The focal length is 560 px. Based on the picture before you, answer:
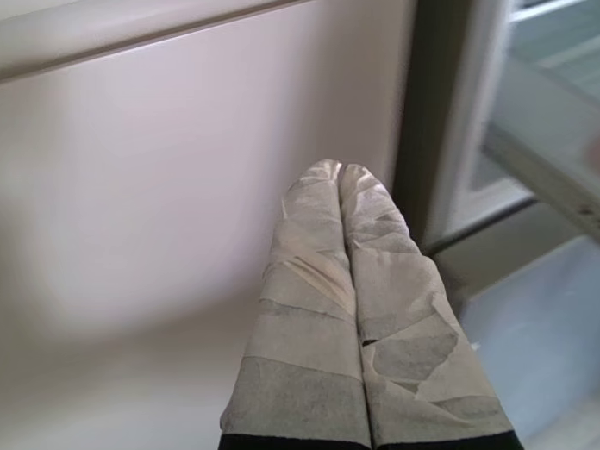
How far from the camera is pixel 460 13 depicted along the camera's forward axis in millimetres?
384

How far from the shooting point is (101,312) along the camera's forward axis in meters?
0.41

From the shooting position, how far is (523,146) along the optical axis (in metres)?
0.50

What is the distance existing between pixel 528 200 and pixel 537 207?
11 millimetres

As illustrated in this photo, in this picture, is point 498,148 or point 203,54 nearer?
point 203,54

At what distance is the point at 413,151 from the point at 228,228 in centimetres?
17.7

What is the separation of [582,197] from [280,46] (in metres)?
0.28

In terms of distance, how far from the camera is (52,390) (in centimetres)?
43.5

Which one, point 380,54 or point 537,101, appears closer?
point 380,54

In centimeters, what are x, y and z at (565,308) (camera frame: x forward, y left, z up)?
(70.1, -32.0, -10.1)

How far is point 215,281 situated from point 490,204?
0.29m

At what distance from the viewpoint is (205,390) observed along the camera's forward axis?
556 millimetres

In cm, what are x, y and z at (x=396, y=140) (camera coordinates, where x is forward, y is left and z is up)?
(49.5, -8.2, 7.3)

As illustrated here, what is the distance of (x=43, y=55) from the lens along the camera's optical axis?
0.27 meters

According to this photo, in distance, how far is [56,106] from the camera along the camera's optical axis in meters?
0.29

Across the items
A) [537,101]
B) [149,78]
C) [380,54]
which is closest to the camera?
[149,78]

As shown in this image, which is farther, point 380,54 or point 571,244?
point 571,244

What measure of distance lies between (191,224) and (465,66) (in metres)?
0.23

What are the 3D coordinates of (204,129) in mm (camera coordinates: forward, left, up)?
(348, 60, 59)

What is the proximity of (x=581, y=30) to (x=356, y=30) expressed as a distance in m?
0.41

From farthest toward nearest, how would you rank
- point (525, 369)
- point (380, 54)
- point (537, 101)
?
point (525, 369), point (537, 101), point (380, 54)

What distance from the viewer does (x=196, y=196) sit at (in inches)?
14.96

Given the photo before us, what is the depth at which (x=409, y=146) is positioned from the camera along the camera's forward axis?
48.9cm
